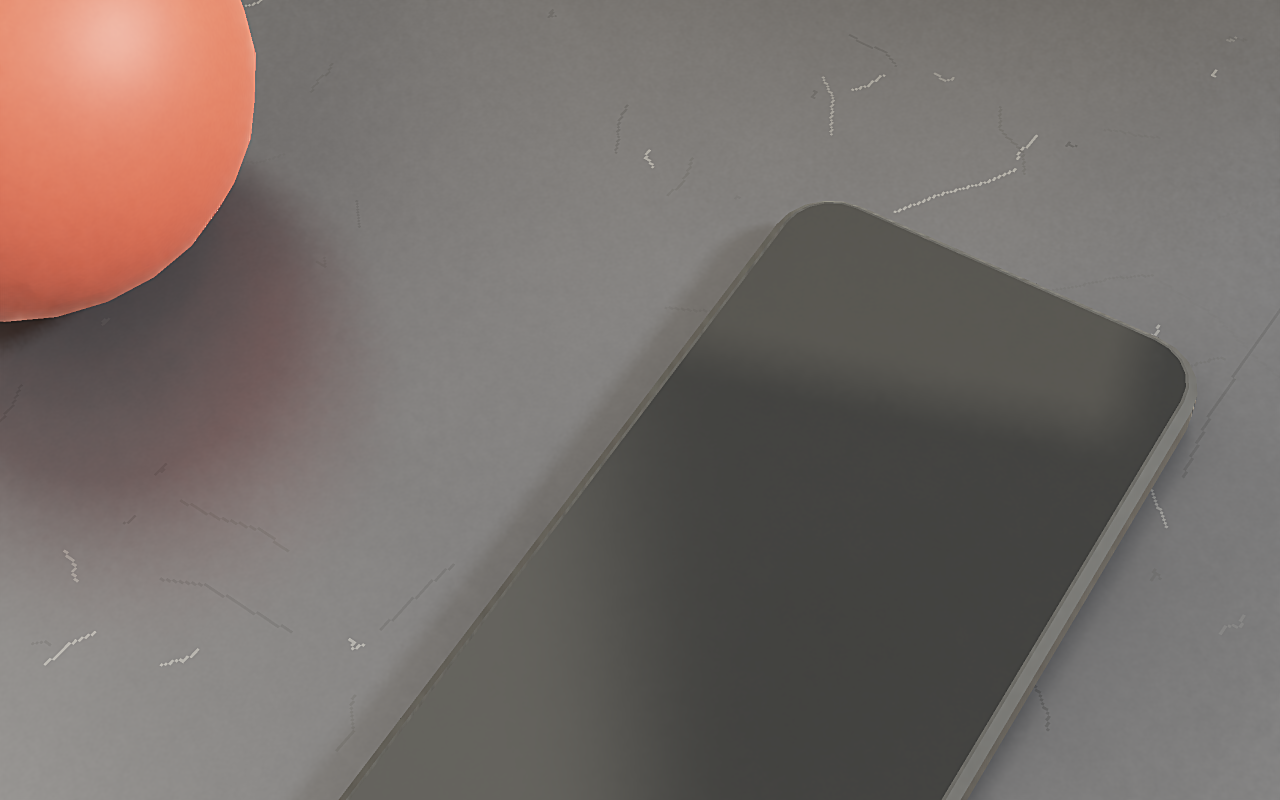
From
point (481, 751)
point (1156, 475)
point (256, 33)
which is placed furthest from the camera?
point (256, 33)

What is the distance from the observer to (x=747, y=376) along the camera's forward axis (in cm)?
34.9

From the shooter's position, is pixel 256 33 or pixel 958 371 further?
pixel 256 33

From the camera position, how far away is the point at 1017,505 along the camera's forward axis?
0.333 meters

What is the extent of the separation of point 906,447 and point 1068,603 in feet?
0.114

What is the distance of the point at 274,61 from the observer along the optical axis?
0.404 meters

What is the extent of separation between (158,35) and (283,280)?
0.057m

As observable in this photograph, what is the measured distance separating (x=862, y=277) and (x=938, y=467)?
3.8 centimetres

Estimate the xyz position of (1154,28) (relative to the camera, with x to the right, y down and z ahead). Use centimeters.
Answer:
(9.2, -6.6, 39.9)

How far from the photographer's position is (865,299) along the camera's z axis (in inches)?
14.02

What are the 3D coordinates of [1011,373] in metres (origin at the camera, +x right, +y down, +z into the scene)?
(0.058, -0.004, 0.347)

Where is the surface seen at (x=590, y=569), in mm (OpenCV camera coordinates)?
(-7, 25, 329)

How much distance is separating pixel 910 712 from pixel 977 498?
0.123ft

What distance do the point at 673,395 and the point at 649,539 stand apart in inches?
1.04

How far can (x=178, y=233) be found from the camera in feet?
1.143

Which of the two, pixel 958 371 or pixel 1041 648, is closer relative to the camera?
pixel 1041 648

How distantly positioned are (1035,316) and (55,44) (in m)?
0.155

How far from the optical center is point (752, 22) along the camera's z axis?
404mm

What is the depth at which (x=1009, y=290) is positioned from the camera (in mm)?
356

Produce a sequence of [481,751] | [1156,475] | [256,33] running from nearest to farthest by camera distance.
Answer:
[481,751]
[1156,475]
[256,33]

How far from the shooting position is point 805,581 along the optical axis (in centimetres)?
32.7

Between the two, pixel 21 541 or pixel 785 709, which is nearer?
pixel 785 709

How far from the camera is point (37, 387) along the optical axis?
36.4 centimetres
